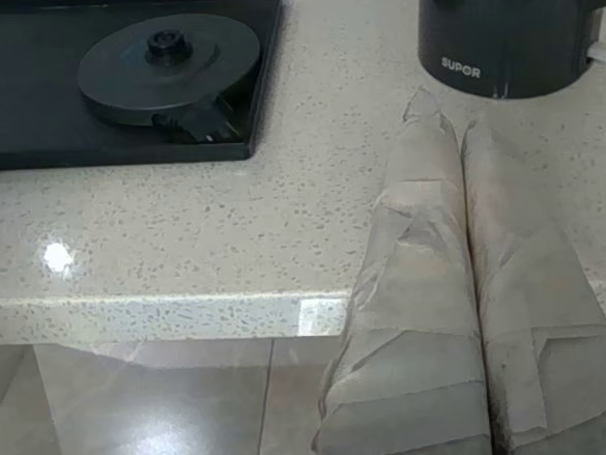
Tell me the distance between the camera and pixel [75, 17]. In centimetres, please.
58.7
Quick one: depth of pixel [74, 423] (centimetres)?
137.2
Find the distance between pixel [4, 2] and the camera. In centimetres, please.
60.5
Find the real distance, not the image one, between pixel [595, 18] and pixel [163, 323]. In centimetres, please.
34.2
How much distance lies between pixel [74, 423] and pixel [177, 109], point to point (centimetres)?
107.8
Which sits in front relative to the camera, pixel [177, 109] or pixel [71, 16]?
pixel [177, 109]
Taking 20 cm as the threshold, is pixel [163, 323] beyond it from the camera?
yes
